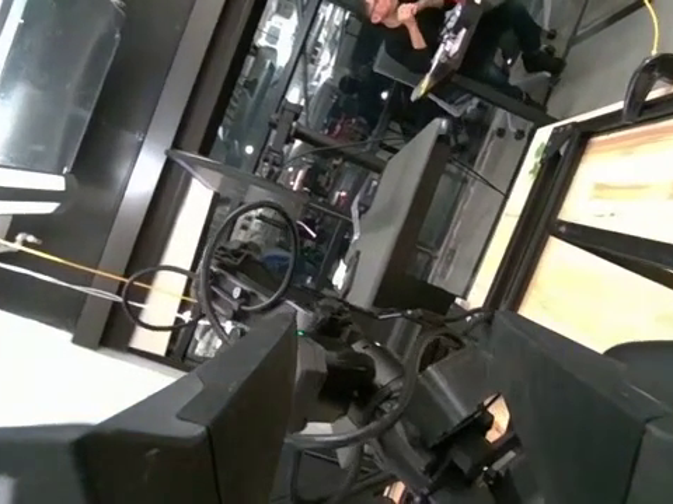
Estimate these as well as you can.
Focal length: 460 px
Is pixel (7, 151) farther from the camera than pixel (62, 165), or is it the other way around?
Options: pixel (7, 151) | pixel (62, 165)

pixel (62, 165)

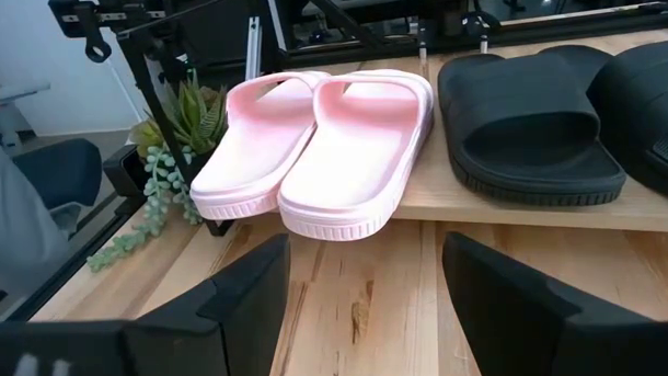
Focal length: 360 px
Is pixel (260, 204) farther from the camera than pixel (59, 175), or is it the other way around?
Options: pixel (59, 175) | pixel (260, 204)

pixel (59, 175)

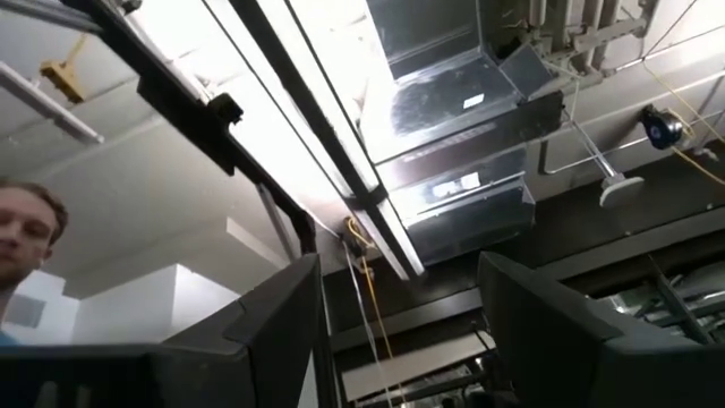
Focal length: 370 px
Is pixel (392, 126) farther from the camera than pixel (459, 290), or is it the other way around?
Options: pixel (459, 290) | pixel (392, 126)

pixel (459, 290)

